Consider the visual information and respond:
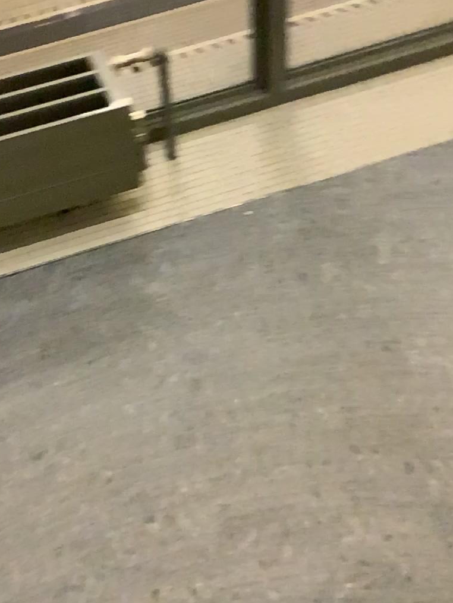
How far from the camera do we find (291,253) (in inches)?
72.5

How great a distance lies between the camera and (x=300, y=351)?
1.69 m

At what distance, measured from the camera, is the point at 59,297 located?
1.79m

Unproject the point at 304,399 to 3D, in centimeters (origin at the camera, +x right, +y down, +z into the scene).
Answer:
(13, 16, 162)

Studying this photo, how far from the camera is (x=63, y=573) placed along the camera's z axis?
1.43 m

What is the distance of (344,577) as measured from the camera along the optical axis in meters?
1.41

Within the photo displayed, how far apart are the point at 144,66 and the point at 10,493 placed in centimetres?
103

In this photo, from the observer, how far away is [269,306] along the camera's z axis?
176 centimetres

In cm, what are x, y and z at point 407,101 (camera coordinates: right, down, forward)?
(41, -45, 214)

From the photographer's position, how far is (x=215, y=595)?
4.60 ft

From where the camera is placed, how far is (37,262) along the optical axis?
1.85 metres

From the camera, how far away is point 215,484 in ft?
4.99

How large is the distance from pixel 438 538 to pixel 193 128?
3.49 feet

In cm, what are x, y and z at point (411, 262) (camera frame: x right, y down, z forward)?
(35, -8, 181)
